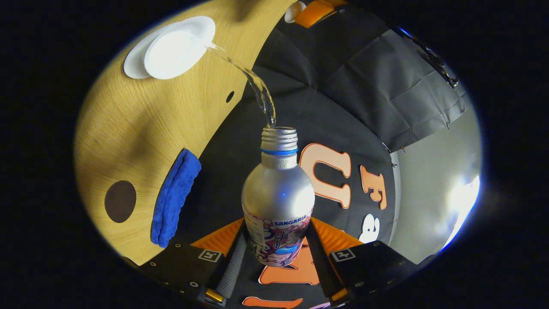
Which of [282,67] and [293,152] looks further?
[282,67]

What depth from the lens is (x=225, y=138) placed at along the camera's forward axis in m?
0.53

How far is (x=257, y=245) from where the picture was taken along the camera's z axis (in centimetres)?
11.3

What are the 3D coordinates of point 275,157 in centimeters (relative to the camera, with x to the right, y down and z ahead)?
(0.0, 0.0, 9.3)

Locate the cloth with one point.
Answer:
(174,195)

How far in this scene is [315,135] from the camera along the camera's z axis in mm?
662

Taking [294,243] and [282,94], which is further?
[282,94]

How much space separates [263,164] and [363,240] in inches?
38.96

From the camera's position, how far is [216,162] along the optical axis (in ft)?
1.59

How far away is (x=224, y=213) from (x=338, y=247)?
44.0cm

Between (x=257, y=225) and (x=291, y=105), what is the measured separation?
0.66 metres

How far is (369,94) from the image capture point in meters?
0.68

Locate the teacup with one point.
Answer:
(173,47)

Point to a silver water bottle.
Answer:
(277,193)

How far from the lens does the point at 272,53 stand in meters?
0.55

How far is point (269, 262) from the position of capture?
0.12m

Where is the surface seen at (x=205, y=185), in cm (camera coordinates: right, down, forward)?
(-25.3, 11.2, 44.2)

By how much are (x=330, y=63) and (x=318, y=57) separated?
0.08 m

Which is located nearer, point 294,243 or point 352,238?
point 352,238

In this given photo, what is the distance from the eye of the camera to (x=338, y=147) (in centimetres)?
71.2
